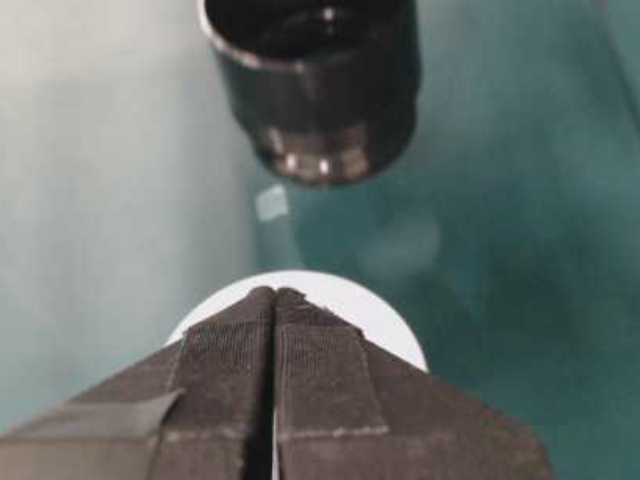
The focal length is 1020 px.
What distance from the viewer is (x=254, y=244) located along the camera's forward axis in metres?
0.399

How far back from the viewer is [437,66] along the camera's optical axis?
441mm

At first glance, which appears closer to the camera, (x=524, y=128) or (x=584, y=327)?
(x=584, y=327)

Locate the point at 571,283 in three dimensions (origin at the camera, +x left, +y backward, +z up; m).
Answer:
(-0.094, -0.380, -0.016)

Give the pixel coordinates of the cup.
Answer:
(326, 91)

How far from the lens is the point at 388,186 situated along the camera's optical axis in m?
0.410

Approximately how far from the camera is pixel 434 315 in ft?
1.239

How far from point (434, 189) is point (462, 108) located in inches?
1.67

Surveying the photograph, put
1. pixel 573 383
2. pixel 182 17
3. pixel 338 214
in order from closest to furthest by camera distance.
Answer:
pixel 573 383
pixel 338 214
pixel 182 17

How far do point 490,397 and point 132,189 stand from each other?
0.168 metres

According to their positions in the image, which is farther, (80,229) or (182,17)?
(182,17)

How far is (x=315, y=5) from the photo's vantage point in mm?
373

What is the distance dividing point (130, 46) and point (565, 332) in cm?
23.0

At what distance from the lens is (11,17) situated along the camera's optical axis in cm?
47.6

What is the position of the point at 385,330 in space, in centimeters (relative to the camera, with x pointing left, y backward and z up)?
(-1.9, -29.8, -2.7)

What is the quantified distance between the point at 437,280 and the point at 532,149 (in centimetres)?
7.2

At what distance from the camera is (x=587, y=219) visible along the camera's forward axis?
1.294ft

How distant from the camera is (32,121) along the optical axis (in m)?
0.442
